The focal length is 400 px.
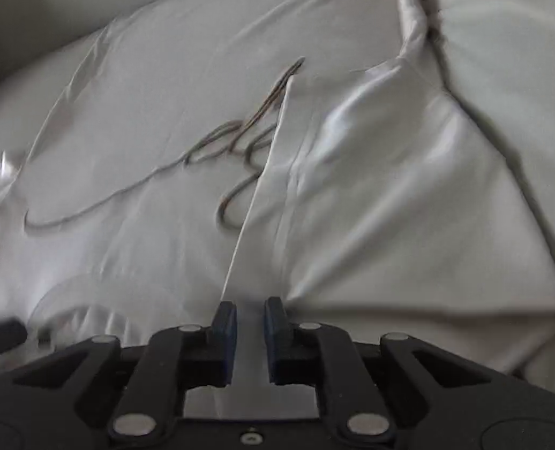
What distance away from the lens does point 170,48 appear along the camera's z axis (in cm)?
38.3

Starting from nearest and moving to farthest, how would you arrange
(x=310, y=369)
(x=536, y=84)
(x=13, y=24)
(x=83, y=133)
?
(x=310, y=369) < (x=536, y=84) < (x=83, y=133) < (x=13, y=24)

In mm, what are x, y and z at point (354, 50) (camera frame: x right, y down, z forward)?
(60, -130, 277)

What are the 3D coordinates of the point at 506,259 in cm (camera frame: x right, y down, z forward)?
(9.6, 1.5, 14.8)

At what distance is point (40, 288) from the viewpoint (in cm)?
22.0

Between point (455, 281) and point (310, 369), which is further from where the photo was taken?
point (455, 281)

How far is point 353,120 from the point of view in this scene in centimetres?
21.9

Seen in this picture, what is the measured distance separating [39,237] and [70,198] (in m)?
0.039

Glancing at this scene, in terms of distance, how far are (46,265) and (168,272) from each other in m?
0.107

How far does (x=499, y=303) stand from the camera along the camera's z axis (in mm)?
139

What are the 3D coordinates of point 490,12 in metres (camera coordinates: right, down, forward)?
(0.145, -0.140, 0.212)

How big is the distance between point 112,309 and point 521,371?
0.190 m

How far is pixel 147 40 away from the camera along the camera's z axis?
16.57 inches

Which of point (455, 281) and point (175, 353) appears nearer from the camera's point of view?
point (175, 353)

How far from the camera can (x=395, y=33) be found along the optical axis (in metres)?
0.279

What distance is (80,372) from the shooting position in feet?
0.227

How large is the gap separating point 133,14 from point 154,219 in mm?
435

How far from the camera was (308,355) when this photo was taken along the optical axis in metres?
0.094

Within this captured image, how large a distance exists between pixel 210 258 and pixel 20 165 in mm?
288

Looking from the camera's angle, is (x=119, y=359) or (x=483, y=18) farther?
(x=483, y=18)

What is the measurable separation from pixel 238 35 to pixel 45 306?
289 millimetres

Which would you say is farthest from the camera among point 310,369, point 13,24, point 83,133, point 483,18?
point 13,24

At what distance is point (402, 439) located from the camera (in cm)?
5.5
